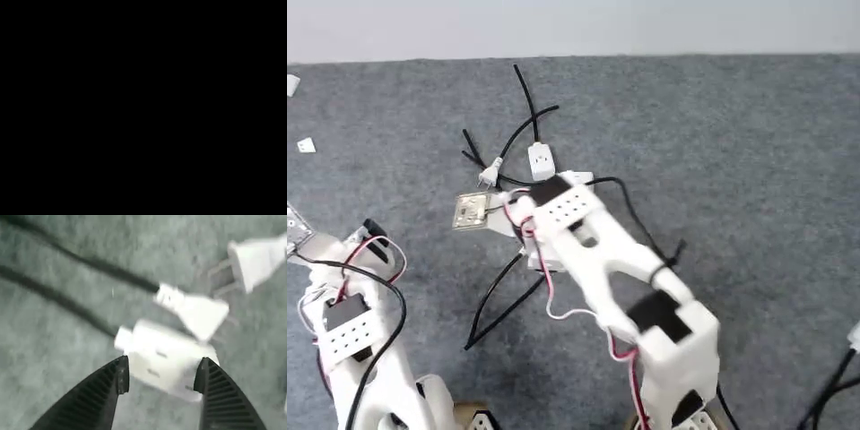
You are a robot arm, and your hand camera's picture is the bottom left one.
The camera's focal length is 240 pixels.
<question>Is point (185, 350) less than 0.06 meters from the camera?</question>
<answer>No.</answer>
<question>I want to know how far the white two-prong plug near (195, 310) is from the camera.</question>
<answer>13.0 centimeters.</answer>
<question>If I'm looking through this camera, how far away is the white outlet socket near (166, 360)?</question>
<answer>12.5 centimeters.</answer>
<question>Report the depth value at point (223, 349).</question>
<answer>14.9 centimeters.</answer>
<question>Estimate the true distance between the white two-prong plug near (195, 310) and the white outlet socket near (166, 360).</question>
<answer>3.2 centimeters.</answer>
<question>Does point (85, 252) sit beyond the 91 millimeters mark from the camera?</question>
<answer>Yes.</answer>
